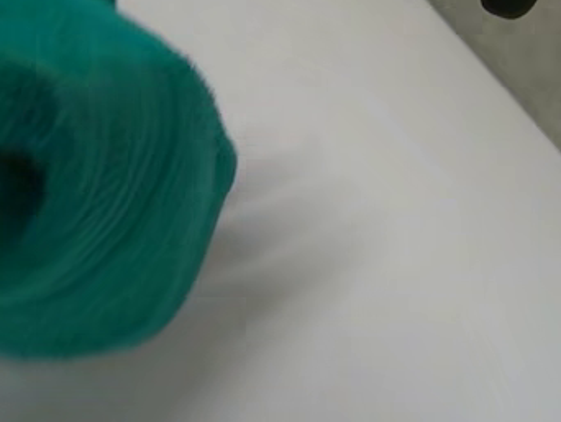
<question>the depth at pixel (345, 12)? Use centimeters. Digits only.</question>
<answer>50.5</answer>
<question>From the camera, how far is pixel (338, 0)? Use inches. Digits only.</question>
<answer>20.1</answer>
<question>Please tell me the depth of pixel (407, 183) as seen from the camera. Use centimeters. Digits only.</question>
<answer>40.7</answer>
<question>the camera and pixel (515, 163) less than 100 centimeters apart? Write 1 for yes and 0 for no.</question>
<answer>1</answer>
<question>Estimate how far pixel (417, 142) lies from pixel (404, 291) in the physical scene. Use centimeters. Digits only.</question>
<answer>14.1</answer>
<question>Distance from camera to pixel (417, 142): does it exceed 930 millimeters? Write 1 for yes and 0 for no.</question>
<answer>0</answer>
